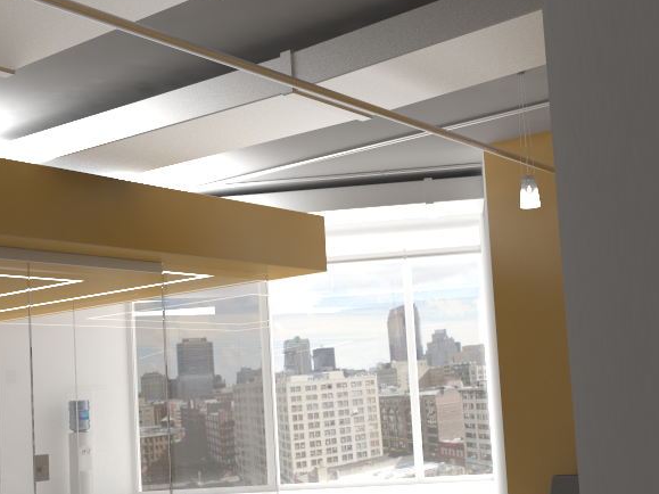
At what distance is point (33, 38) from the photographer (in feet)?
21.9

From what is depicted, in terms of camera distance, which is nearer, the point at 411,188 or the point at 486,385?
the point at 411,188

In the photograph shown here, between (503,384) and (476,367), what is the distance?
8108 millimetres

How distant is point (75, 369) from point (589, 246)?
26.5 feet

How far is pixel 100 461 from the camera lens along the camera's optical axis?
33.0 feet

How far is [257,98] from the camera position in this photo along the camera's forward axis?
7.95m

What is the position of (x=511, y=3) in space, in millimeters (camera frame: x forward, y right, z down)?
(6636, 1183, -1572)

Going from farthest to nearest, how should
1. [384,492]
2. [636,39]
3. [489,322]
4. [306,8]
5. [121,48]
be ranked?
1. [384,492]
2. [489,322]
3. [121,48]
4. [306,8]
5. [636,39]

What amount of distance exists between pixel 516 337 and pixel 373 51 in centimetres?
493

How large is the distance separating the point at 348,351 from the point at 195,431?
8.75 meters

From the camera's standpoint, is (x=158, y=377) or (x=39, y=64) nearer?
(x=39, y=64)

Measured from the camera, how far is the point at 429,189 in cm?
1288

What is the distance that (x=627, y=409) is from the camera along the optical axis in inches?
85.7

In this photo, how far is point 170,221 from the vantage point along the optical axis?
34.8ft

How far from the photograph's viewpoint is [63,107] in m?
9.46

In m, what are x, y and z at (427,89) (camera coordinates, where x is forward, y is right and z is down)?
(7.93, 0.76, -1.22)

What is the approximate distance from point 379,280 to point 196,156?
34.5 ft

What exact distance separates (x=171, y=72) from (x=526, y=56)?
305cm

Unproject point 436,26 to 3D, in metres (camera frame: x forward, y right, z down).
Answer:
(6.98, 0.73, -1.50)

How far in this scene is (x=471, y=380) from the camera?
19.3 metres

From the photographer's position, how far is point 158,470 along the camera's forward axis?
10.6 m

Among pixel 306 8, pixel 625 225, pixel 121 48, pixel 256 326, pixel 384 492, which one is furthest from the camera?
pixel 384 492

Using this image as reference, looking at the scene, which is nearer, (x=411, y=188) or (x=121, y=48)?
(x=121, y=48)
